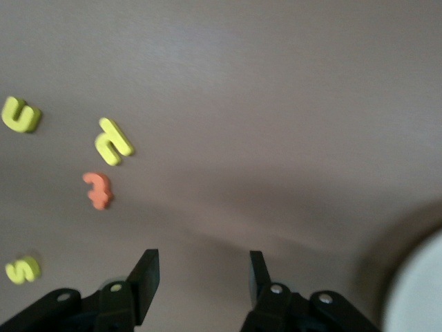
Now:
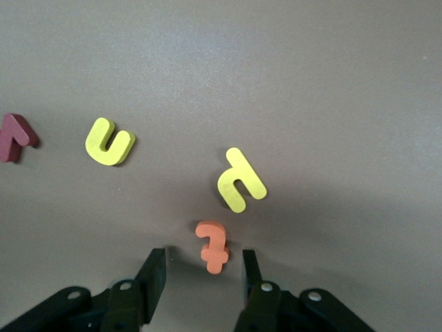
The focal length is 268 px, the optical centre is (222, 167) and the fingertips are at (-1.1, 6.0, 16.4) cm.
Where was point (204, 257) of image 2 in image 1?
[90, 197]
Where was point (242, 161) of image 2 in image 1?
[110, 127]
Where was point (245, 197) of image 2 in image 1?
[117, 154]
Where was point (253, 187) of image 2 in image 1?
[121, 147]
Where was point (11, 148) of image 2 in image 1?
out of view
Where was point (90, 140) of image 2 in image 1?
[4, 113]
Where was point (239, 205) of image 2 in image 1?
[113, 160]
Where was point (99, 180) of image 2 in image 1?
[14, 142]
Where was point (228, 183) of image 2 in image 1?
[102, 144]
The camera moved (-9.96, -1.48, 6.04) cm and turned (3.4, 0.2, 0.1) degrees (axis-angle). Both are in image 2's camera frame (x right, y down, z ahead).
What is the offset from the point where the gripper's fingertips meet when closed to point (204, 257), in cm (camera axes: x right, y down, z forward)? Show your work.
Match in image 1: (90, 197)
Lens distortion: small
Corrected for the turn = (90, 197) rotated by (-3.4, -0.2, -0.1) degrees = (88, 214)
Shift in x = 88 - 204 = -116 px
Pixels from centre = 88 - 222 = -134 px
Depth = (focal length × move right - pixels from centre × move ahead) / shift = (268 × (-9.96) - (-134) × 6.04) / (-116) = (-2669.28 - (-809.36)) / (-116) = -1859.92 / (-116) = 16.0 cm
Right of the camera = (x - centre x) × depth / focal length = (204 - 222) × 16.0 / 268 = -1.1 cm
Down from the camera = (y - centre y) × depth / focal length = (257 - 167) × 16.0 / 268 = 5.4 cm
Offset = (right, down, depth) - fingertips = (-1.1, 5.4, 16.0) - (-1.1, 6.0, 16.4) = (0.0, -0.6, -0.4) cm
Would closing now pinch that exact spot? yes
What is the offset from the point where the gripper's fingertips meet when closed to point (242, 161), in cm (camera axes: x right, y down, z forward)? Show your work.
Match in image 1: (110, 127)
Lens distortion: small
Corrected for the turn = (110, 127) rotated by (-3.4, -0.2, -0.1) degrees = (110, 143)
Shift in x = 110 - 242 = -132 px
Pixels from centre = 110 - 222 = -112 px
Depth = (focal length × move right - pixels from centre × move ahead) / shift = (268 × (-9.96) - (-112) × 6.04) / (-132) = (-2669.28 - (-676.48)) / (-132) = -1992.8 / (-132) = 15.1 cm
Right of the camera = (x - centre x) × depth / focal length = (242 - 222) × 15.1 / 268 = 1.1 cm
Down from the camera = (y - centre y) × depth / focal length = (161 - 167) × 15.1 / 268 = -0.3 cm
Offset = (right, down, depth) - fingertips = (1.1, -0.3, 15.1) - (-1.1, 6.0, 16.4) = (2.2, -6.3, -1.3) cm
Would closing now pinch that exact spot? no
